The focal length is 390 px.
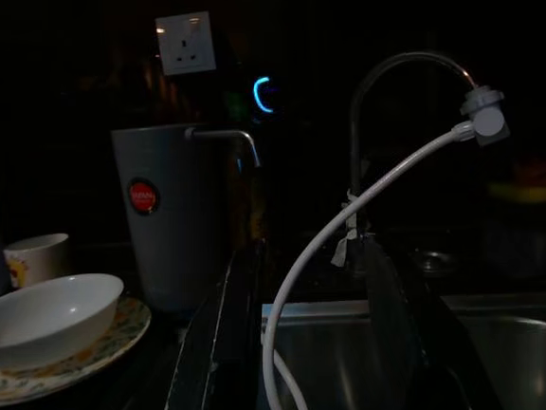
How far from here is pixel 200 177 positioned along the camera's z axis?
1.606 feet

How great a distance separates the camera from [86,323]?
15.57 inches

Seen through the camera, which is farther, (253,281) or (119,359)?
(119,359)

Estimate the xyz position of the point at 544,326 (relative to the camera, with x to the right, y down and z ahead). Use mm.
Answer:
(333, 150, 454)

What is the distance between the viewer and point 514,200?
0.50 metres

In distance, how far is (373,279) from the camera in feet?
0.33

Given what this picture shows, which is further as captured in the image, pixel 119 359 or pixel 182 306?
pixel 182 306

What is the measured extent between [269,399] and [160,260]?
221 millimetres

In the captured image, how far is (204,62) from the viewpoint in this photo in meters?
0.56

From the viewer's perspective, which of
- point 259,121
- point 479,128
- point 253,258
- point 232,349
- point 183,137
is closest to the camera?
point 232,349

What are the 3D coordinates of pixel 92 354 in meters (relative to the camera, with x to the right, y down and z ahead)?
(-0.195, 0.161, 0.416)

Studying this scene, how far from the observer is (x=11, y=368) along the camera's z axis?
385 millimetres

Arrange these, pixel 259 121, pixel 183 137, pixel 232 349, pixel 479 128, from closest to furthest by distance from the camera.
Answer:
pixel 232 349 < pixel 479 128 < pixel 183 137 < pixel 259 121

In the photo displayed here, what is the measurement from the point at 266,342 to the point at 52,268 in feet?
1.24

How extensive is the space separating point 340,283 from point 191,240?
0.22 metres

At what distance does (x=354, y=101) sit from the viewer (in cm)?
48.8

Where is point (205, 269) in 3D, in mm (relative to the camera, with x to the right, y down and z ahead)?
(-91, 85, 516)

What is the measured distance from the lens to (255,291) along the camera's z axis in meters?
0.08

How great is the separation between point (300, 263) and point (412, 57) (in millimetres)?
273

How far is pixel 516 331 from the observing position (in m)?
0.47

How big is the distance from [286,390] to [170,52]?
1.669 feet

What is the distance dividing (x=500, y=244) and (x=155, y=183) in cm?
47.4
